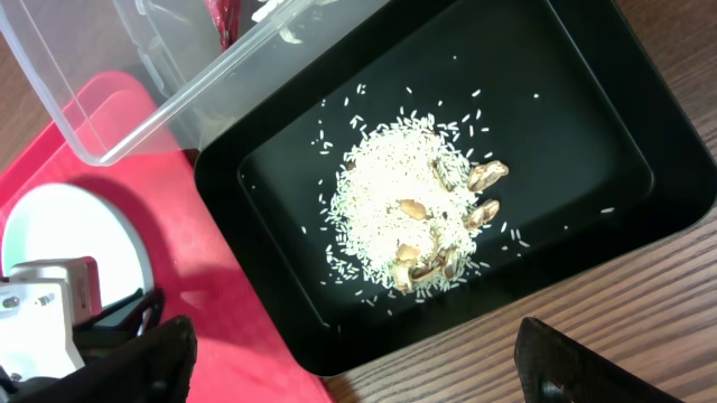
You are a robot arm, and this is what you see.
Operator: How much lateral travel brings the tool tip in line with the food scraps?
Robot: 4.0 cm right
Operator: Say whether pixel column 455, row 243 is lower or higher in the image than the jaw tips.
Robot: Higher
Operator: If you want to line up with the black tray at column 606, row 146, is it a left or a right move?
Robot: Right
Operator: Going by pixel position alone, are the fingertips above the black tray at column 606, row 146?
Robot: No
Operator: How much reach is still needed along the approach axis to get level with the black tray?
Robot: 14.1 cm
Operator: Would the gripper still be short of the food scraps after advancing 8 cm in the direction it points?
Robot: Yes
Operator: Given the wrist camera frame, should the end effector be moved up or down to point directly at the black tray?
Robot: Up
